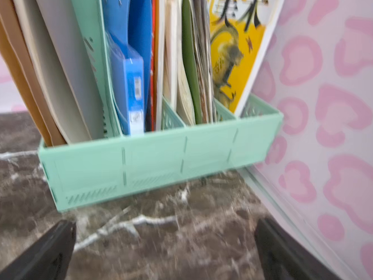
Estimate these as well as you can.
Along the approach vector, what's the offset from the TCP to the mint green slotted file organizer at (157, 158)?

Around 13 cm.

